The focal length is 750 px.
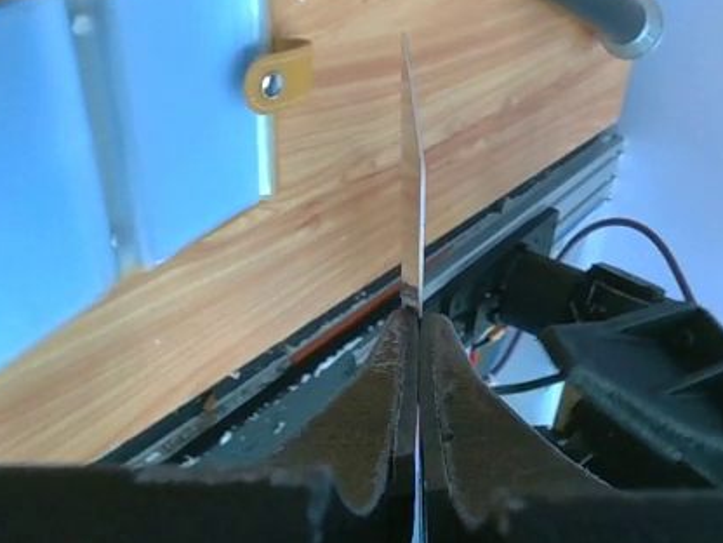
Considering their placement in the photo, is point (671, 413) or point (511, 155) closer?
point (671, 413)

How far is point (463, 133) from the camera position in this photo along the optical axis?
17.80 inches

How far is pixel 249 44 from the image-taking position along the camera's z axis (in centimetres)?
26.1

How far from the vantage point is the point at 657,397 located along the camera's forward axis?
0.196m

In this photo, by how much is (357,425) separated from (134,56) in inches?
6.62

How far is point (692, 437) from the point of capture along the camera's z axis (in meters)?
0.191

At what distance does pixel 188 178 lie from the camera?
26.0 centimetres

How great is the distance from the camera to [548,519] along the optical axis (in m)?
0.033

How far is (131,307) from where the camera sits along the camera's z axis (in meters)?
0.277

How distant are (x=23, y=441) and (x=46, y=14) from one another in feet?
0.458

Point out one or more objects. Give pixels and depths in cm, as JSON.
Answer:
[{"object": "card holder", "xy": [6, 159], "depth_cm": 20.2}]

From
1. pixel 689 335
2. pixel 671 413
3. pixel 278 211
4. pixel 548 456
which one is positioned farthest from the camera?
pixel 278 211

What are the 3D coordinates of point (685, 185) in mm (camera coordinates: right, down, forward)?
(351, -93, 783)

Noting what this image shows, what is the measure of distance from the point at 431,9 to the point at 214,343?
193 mm

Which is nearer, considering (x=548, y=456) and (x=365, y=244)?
(x=548, y=456)

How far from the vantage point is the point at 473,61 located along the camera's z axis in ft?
1.405

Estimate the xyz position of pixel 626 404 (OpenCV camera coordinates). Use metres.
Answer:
(0.067, 0.034, 0.186)

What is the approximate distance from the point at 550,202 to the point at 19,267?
1.670ft
